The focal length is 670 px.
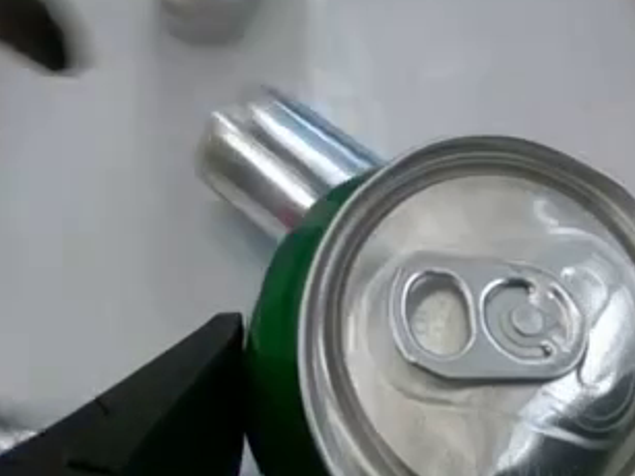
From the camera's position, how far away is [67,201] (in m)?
0.32

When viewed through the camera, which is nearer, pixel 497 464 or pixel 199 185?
pixel 497 464

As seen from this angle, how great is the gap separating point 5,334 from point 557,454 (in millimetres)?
269

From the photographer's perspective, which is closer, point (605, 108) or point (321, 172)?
point (321, 172)

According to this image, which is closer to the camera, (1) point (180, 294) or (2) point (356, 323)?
(2) point (356, 323)

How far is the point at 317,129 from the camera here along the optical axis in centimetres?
28.1

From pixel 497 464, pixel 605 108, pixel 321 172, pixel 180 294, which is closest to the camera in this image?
pixel 497 464

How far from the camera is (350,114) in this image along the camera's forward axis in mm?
342

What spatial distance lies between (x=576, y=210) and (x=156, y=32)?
0.32 meters

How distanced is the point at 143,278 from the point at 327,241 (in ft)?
0.76

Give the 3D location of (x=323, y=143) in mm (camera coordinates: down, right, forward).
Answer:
(-38, 3, 275)

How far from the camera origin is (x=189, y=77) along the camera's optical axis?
354 millimetres

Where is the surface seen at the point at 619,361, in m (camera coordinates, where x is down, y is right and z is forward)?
(0.016, 0.039, 0.084)

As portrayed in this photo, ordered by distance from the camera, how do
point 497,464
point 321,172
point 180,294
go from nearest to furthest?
point 497,464 → point 321,172 → point 180,294

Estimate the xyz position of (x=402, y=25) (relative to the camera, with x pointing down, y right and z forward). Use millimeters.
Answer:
(-117, 47, 368)

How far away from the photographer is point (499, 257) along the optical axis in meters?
0.09

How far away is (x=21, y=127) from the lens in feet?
1.13

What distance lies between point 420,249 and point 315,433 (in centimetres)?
2.7

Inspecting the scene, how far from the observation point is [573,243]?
0.09 metres

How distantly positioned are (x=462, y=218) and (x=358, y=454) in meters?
0.03

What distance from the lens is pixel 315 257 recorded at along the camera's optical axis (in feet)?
0.28

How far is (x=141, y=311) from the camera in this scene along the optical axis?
29.8 centimetres

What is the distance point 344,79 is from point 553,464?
0.29 metres
